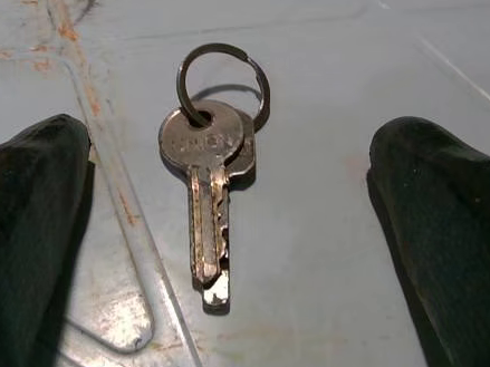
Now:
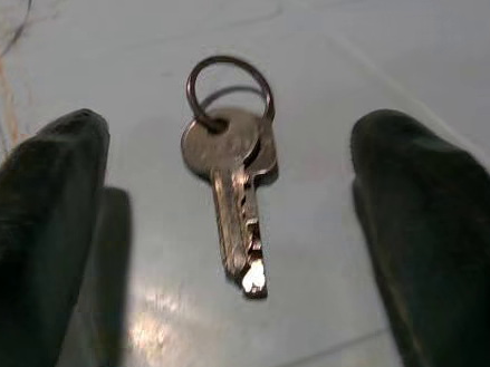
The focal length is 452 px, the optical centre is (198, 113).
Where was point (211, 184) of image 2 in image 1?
moved
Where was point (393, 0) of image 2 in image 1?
[480, 13]
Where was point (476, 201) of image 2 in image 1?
on the gripper
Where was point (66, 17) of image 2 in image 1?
out of view
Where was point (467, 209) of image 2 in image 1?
on the gripper
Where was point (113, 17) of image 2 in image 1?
out of view
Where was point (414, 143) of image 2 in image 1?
on the gripper
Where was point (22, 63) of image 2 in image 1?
[98, 34]
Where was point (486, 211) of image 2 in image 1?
on the gripper
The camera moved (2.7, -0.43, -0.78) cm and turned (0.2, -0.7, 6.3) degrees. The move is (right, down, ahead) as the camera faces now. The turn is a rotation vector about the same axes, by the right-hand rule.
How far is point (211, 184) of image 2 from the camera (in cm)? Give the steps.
Same point in image 1: it moved, so can't triangulate
Depth: about 11.3 cm
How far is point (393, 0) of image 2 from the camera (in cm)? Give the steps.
Same point in image 1: (480, 13)
Lens distortion: small
Corrected for the turn = (480, 13) rotated by (-0.2, 0.7, -6.3) degrees = (475, -17)
Parallax in x = 475 - 393 = 82 px
Pixels from centre = 475 - 198 = 277 px
Depth = (focal length * move right - pixels from centre * move ahead) / parallax = (452 * 2.7 - 277 * (-0.78)) / 82 = (1220.4 - (-216.06)) / 82 = 1436.46 / 82 = 17.5 cm
